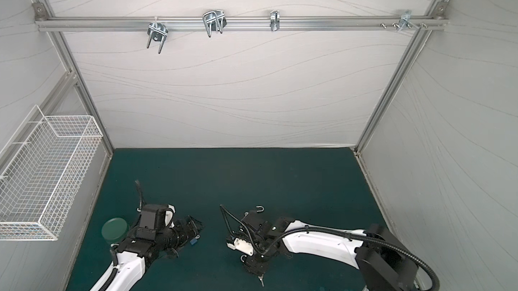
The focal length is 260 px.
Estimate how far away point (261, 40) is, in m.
0.888
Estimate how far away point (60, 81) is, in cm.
89.5
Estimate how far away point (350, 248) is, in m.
0.500
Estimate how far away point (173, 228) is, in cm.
76.6
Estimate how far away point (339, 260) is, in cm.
53.9
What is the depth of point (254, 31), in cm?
84.2
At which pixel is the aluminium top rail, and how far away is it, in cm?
(43, 24), 78.2 cm
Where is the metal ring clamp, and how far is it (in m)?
(275, 24), 0.799 m
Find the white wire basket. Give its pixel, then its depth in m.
(29, 191), 0.696 m
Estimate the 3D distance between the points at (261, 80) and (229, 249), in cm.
63.0
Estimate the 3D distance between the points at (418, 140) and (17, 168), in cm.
122.6
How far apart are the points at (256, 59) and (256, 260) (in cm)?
69.1
